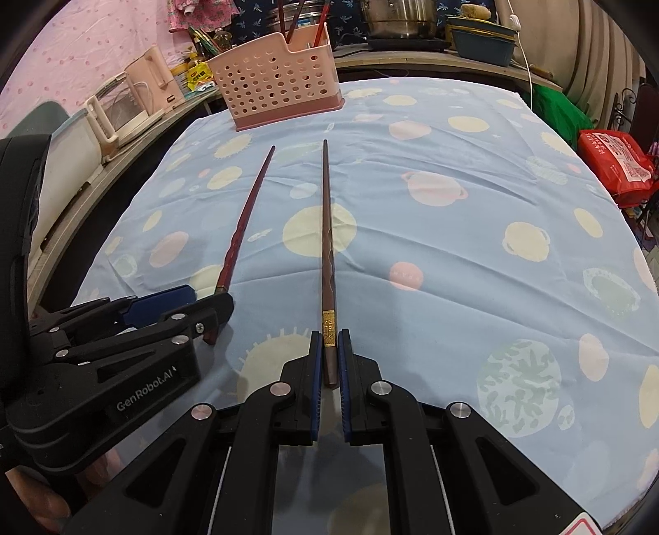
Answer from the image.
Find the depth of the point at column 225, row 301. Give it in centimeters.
14.4 centimeters
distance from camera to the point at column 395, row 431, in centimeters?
5.7 centimeters
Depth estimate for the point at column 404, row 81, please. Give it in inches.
14.7 inches
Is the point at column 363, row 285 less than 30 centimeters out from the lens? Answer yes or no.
yes
